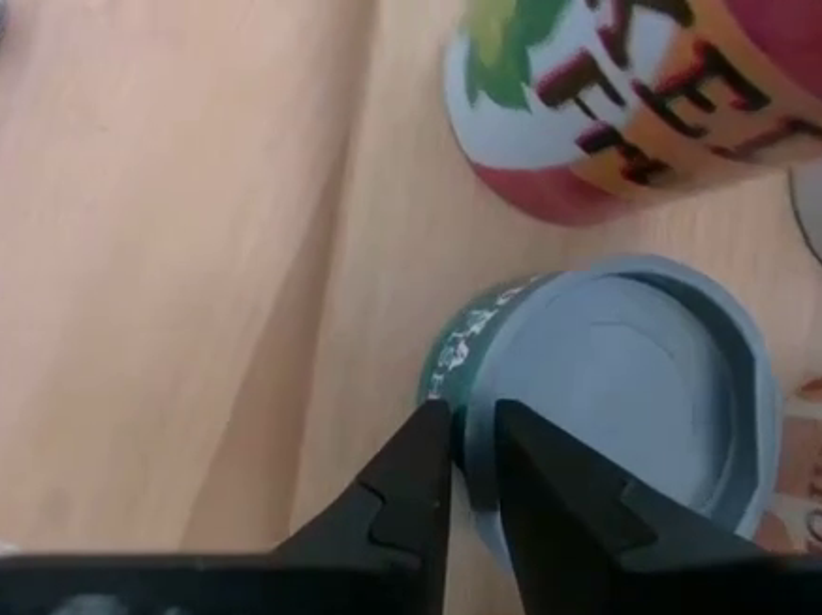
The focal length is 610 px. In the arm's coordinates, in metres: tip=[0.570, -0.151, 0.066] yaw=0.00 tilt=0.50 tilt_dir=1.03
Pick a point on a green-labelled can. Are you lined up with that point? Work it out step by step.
Green-labelled can: pixel (634, 407)
Going straight down, the gripper lands at: (465, 440)
Error right in the picture ≈ 0.040 m
Error up in the picture ≈ 0.005 m
Picture right, in the arm's axes = (cos(yaw), sin(yaw)) = (cos(0.00), sin(0.00)) = (1.000, 0.000)
Picture up, in the arm's axes = (-sin(yaw), cos(yaw)) = (0.000, 1.000)
Move = error right · picture right + error up · picture up = 0.040 · (1.000, 0.000) + 0.005 · (0.000, 1.000) = (0.040, 0.005) m
Target = tip + move = (0.570, -0.151) + (0.040, 0.005) = (0.610, -0.146) m
Length of the move = √(0.040² + 0.005²) = 0.040 m
Lined up (within 0.02 m)? 0.040 ≥ 0.02, so no
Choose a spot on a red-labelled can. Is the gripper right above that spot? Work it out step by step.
Red-labelled can: pixel (657, 94)
Going straight down, the gripper lands at: (465, 440)
Error right in the picture ≈ 0.013 m
Error up in the picture ≈ 0.049 m
Picture right, in the arm's axes = (cos(yaw), sin(yaw)) = (cos(0.00), sin(0.00)) = (1.000, 0.000)
Picture up, in the arm's axes = (-sin(yaw), cos(yaw)) = (0.000, 1.000)
Move = error right · picture right + error up · picture up = 0.013 · (1.000, 0.000) + 0.049 · (0.000, 1.000) = (0.013, 0.049) m
Target = tip + move = (0.570, -0.151) + (0.013, 0.049) = (0.583, -0.102) m
Length of the move = √(0.013² + 0.049²) = 0.051 m
Lined up (within 0.02 m)? 0.051 ≥ 0.02, so no
